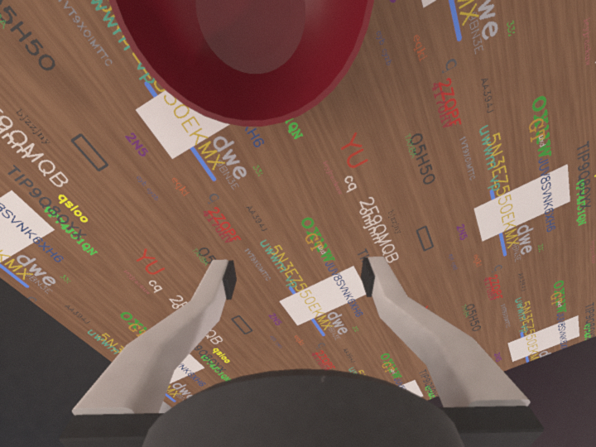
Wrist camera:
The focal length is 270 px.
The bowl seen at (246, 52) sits six inches from the camera.
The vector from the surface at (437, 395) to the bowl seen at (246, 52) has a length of sixteen inches.
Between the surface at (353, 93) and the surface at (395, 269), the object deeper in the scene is the surface at (395, 269).
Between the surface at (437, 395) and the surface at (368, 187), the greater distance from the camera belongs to the surface at (437, 395).
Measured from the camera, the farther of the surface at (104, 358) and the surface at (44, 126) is the surface at (104, 358).
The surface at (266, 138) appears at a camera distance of seven inches.
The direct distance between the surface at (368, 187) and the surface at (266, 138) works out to three inches.
